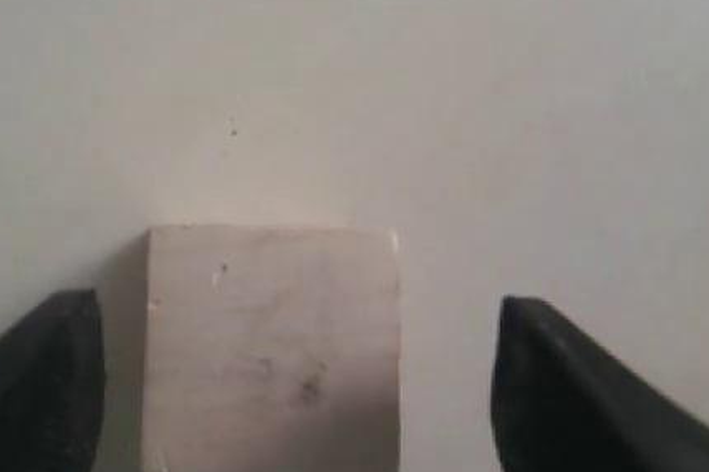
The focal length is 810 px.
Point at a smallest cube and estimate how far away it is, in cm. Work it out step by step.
Location: (272, 346)
Opposite edges: (146, 354), (398, 354)
Apparent span = 398 - 146 = 252 px
Real span ≈ 3.8 cm
Depth = focal length · real span / apparent span = 810 · 3.8 / 252 = 12.2 cm
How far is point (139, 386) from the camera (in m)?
0.164
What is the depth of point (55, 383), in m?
0.097
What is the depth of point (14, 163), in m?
0.165
